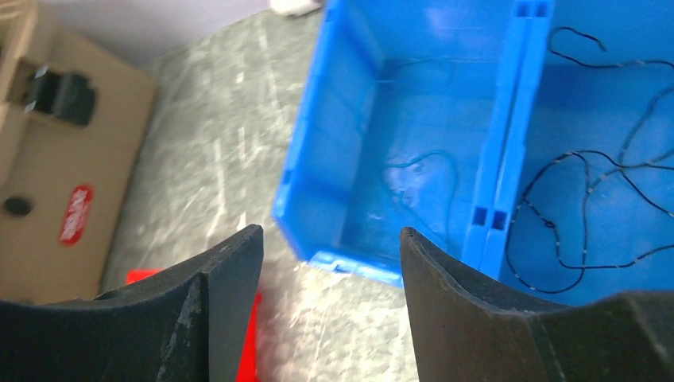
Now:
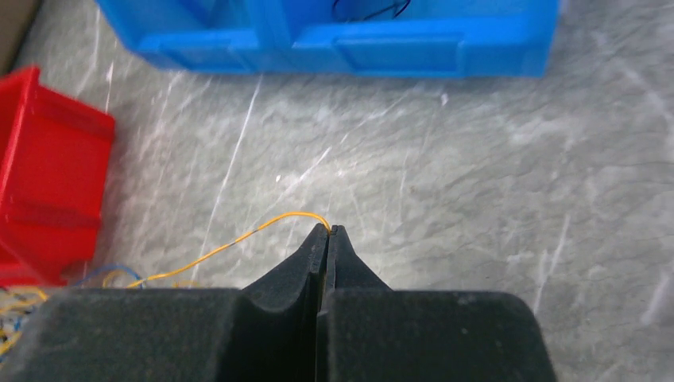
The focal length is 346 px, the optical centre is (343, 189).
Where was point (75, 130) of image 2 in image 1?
hidden
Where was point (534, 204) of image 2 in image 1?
out of view
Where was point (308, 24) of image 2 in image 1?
hidden
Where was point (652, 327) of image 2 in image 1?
out of view
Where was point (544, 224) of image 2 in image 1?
out of view
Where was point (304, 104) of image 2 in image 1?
hidden
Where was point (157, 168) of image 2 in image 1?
[312, 340]
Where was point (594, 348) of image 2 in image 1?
out of view
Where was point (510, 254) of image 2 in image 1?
out of view
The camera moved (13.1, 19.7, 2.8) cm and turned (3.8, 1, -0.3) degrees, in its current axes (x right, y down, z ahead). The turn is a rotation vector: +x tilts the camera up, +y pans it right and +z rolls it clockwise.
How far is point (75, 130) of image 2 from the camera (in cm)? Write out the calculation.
Same point in image 1: hidden, so can't triangulate
Depth by eye ≈ 31.1 cm
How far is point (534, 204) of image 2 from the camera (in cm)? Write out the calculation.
Same point in image 1: out of view, so can't triangulate
Depth by eye ≈ 19.0 cm
